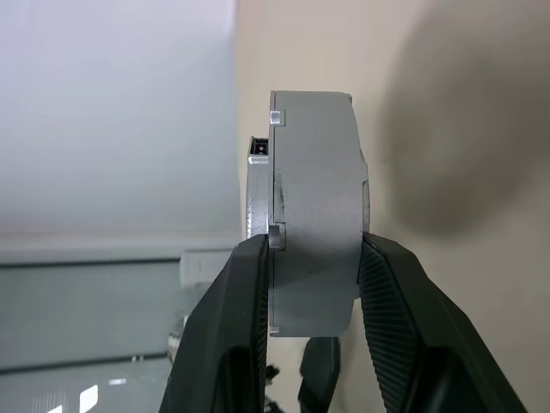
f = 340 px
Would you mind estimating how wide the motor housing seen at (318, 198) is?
3.6 centimeters.
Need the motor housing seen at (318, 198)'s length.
8.0 centimeters.
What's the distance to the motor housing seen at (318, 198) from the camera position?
9.0 centimeters.
